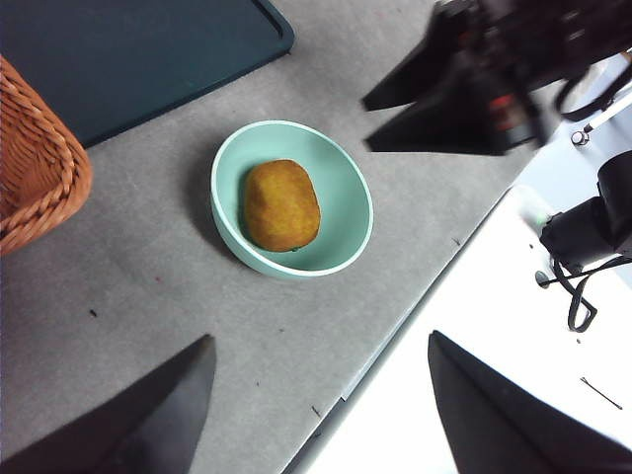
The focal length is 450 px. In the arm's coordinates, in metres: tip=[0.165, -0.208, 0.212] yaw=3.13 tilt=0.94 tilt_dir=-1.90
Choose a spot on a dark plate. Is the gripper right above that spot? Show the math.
Dark plate: pixel (128, 49)
Going straight down, the gripper lands at: (204, 430)
Gap right in the image ~ -0.097 m
Gap up in the image ~ 0.272 m
Image right, in the arm's axes = (cos(yaw), sin(yaw)) = (cos(3.13), sin(3.13)) = (-1.000, 0.012)
Image up, in the arm's axes = (-sin(yaw), cos(yaw)) = (-0.012, -1.000)
Move = gap right * image right + gap up * image up = -0.097 * (-1.000, 0.012) + 0.272 * (-0.012, -1.000) = (0.094, -0.273) m
New position = tip + move = (0.165, -0.208) + (0.094, -0.273) = (0.259, -0.481) m
Distance to move = sqrt(0.094**2 + (-0.273)**2) = 0.289 m
Lined up (within 0.02 m)? 0.289 >= 0.02, so no
